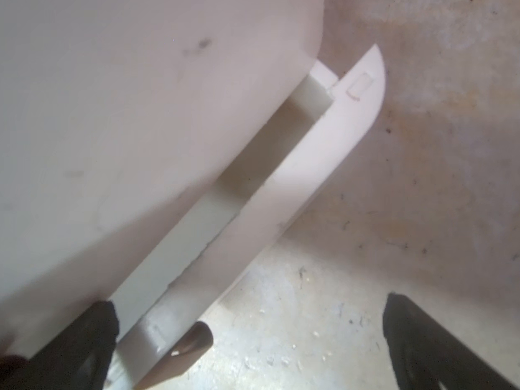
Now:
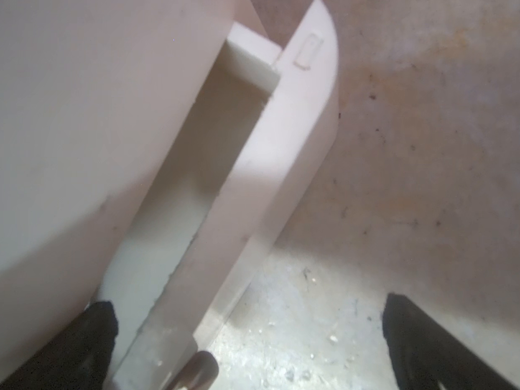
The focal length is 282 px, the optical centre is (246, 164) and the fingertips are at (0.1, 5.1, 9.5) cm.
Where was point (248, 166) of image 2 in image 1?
[292, 168]
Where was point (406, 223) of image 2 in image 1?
[397, 245]
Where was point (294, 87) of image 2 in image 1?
[343, 111]
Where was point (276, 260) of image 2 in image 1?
[276, 255]
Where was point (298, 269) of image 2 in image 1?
[295, 267]
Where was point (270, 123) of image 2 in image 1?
[317, 137]
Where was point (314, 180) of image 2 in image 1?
[324, 192]
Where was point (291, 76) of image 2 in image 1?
[343, 102]
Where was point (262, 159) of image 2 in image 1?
[304, 165]
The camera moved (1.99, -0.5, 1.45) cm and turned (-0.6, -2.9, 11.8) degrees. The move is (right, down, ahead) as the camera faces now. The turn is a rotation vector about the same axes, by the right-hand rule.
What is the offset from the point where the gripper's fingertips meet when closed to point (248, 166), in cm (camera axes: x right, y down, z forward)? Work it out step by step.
Match in image 1: (292, 168)
Lens distortion: small
Corrected for the turn = (292, 168) rotated by (0.6, 2.9, -11.8) degrees = (306, 154)
Parallax in x = 306 - 248 = 58 px
Pixels from centre = 306 - 246 = 60 px
Depth = (focal length * move right - pixels from centre * move ahead) / parallax = (282 * 1.99 - 60 * 1.45) / 58 = (561.18 - 87) / 58 = 474.18 / 58 = 8.2 cm
Right of the camera = (x - centre x) * depth / focal length = (248 - 246) * 8.2 / 282 = 0.1 cm
Down from the camera = (y - centre y) * depth / focal length = (166 - 164) * 8.2 / 282 = 0.1 cm
From the fingertips = (right, down, depth) - fingertips = (0.1, 0.1, 8.2) - (0.1, 5.1, 9.5) = (0.0, -5.0, -1.3) cm
Would the fingertips close on that exact spot? no
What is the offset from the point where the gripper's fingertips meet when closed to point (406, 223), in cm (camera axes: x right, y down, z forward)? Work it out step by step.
Match in image 1: (397, 245)
Lens distortion: small
Corrected for the turn = (397, 245) rotated by (0.6, 2.9, -11.8) degrees = (429, 209)
Parallax in x = 429 - 406 = 23 px
Pixels from centre = 429 - 246 = 183 px
Depth = (focal length * move right - pixels from centre * move ahead) / parallax = (282 * 1.99 - 183 * 1.45) / 23 = (561.18 - 265.35) / 23 = 295.83 / 23 = 12.9 cm
Right of the camera = (x - centre x) * depth / focal length = (406 - 246) * 12.9 / 282 = 7.3 cm
Down from the camera = (y - centre y) * depth / focal length = (223 - 164) * 12.9 / 282 = 2.7 cm
From the fingertips = (right, down, depth) - fingertips = (7.3, 2.7, 12.9) - (0.1, 5.1, 9.5) = (7.2, -2.4, 3.4) cm
Would the fingertips close on that exact spot? no
